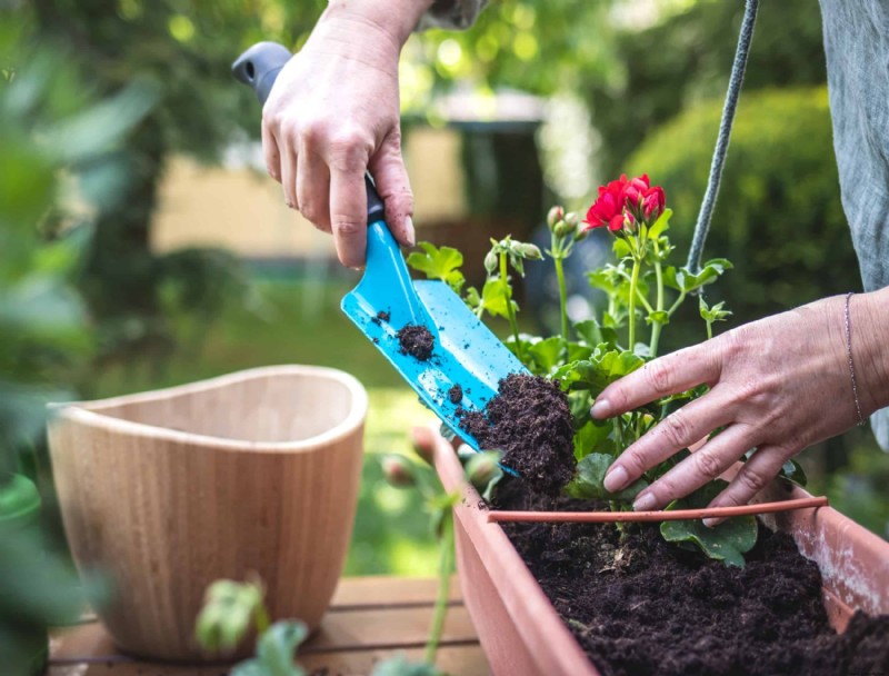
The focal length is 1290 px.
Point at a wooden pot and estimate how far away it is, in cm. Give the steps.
Pixel: (211, 495)
Edge pixels: (71, 546), (360, 441)
Apparent span = √((360 - 71)² + (546 - 441)²) = 307 px
Physical span ≈ 18.9 cm
Depth = focal length · physical span / apparent span = 1290 · 18.9 / 307 = 79.4 cm
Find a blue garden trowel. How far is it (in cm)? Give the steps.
Pixel: (409, 299)
Edge pixels: (246, 52), (479, 449)
Apparent span = √((479 - 246)² + (449 - 52)²) = 460 px
Physical span ≈ 28.8 cm
Depth = focal length · physical span / apparent span = 1290 · 28.8 / 460 = 80.8 cm
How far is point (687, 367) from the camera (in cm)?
69.4
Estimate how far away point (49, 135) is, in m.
0.451
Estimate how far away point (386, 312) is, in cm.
81.1
